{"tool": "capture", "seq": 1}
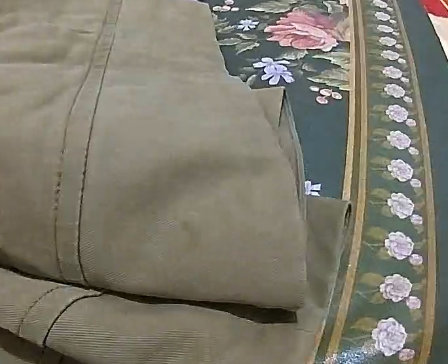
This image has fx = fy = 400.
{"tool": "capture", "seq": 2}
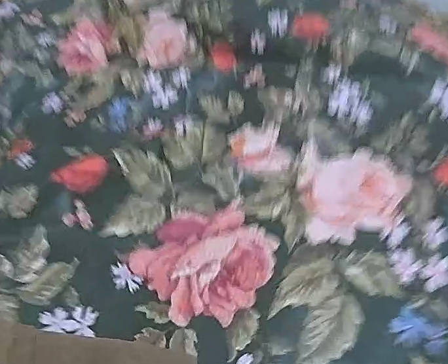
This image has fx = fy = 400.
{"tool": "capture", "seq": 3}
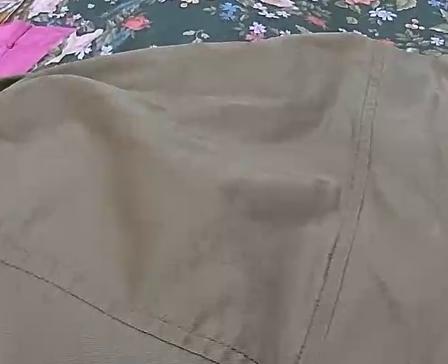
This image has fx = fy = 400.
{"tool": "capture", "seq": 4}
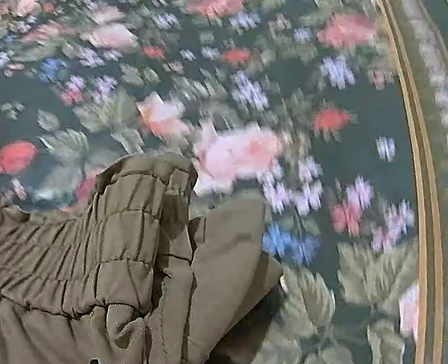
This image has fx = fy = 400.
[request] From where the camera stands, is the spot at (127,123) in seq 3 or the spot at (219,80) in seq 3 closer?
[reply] That's the spot at (127,123) in seq 3.
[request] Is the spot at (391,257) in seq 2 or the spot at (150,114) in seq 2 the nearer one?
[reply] It's the spot at (391,257) in seq 2.
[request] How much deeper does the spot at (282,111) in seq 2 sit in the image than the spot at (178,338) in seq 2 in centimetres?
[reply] 7.8 cm behind.
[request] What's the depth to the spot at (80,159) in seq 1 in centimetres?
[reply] It's 10.1 cm away.
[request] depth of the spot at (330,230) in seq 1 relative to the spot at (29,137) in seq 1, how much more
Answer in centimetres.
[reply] Roughly 2.6 cm.
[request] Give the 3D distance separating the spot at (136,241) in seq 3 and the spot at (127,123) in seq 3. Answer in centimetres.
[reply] About 7.1 cm.
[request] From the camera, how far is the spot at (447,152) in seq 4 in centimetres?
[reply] 16.8 cm.
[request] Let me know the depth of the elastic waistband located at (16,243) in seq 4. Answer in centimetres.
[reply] Around 15.4 cm.
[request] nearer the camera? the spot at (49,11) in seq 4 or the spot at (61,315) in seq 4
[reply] The spot at (61,315) in seq 4 is the nearer one.
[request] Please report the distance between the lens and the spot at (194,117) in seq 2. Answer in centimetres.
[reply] 23.9 cm.
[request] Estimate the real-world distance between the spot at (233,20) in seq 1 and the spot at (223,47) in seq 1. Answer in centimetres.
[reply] About 4.2 cm, straight-line.
